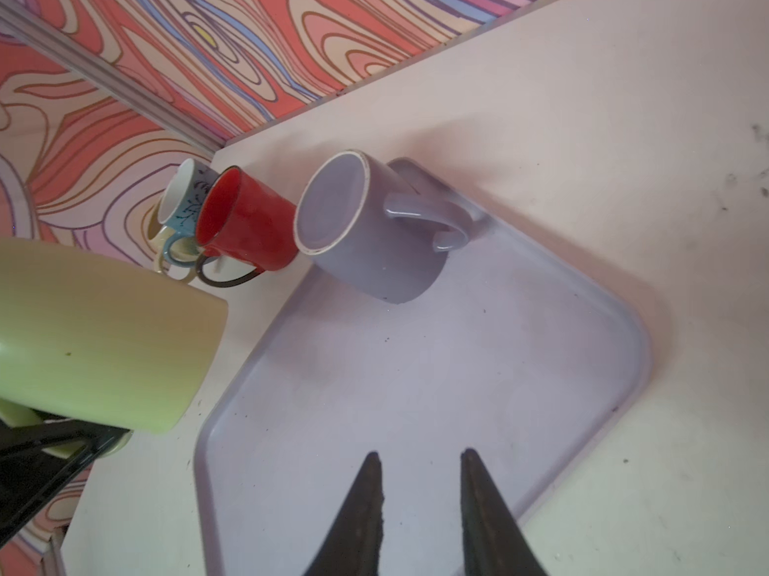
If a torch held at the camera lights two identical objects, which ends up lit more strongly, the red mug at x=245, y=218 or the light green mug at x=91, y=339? the light green mug
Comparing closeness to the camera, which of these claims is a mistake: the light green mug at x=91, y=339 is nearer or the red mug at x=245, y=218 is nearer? the red mug is nearer
